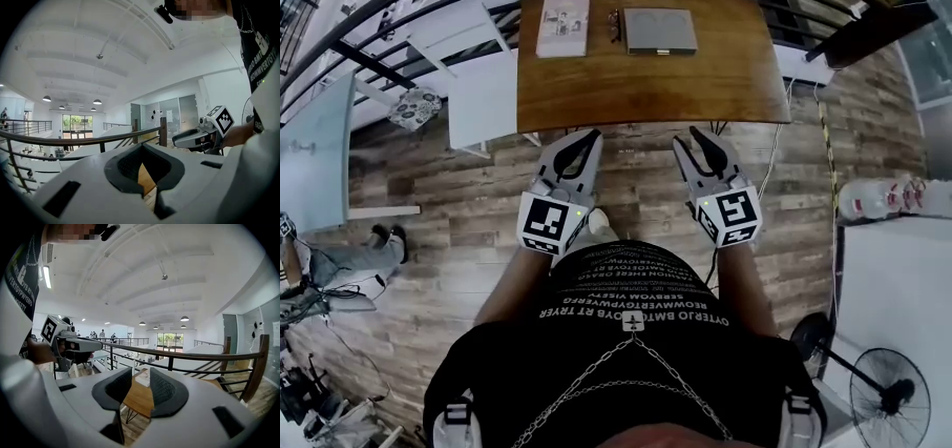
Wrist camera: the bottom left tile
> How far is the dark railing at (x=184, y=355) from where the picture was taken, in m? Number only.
0.723
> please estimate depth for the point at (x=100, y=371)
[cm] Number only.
179.2
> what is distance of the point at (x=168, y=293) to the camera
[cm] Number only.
332.0
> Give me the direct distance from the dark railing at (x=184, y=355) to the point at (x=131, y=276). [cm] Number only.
320.6
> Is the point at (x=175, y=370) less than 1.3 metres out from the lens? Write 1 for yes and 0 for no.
1
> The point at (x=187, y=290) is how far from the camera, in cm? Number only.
277.5
